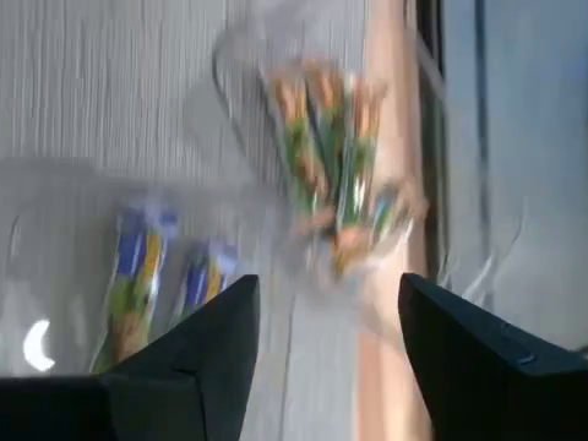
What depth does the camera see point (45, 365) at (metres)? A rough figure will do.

roughly 0.25 metres

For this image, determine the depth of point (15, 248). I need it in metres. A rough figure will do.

roughly 0.24 metres

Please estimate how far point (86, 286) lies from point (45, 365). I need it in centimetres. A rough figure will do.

roughly 5 centimetres

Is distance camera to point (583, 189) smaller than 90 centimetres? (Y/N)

N

